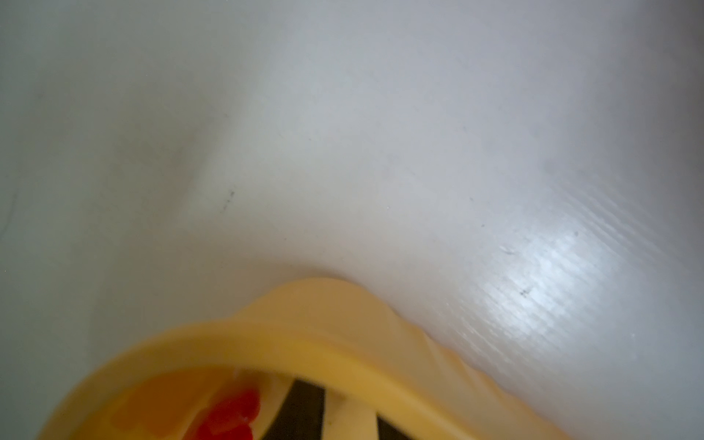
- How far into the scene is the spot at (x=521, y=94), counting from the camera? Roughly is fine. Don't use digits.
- Four inches
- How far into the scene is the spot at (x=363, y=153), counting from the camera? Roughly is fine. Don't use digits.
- Four inches
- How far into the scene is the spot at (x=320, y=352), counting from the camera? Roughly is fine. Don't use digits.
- Four inches
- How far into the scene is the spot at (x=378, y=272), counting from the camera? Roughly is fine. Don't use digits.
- Four inches
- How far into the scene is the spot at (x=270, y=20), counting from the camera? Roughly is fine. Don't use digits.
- Four inches
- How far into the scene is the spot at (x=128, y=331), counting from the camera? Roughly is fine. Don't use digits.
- Five inches
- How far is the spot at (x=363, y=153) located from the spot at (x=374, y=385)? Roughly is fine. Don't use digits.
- Three inches
